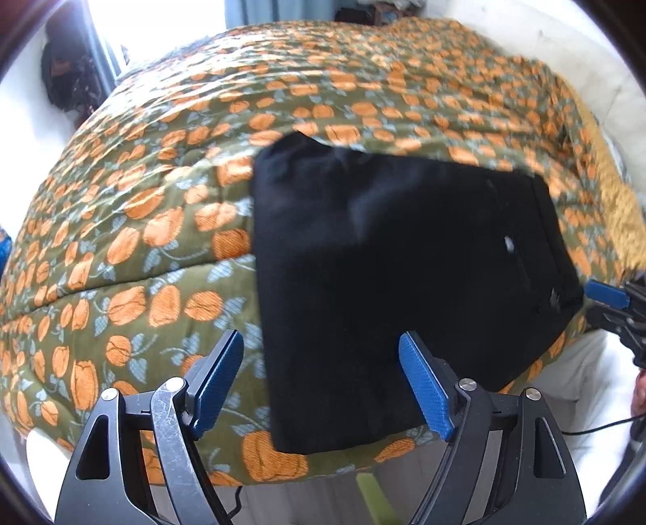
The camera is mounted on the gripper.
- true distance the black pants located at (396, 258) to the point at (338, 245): 48 millimetres
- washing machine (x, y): no washing machine in this image
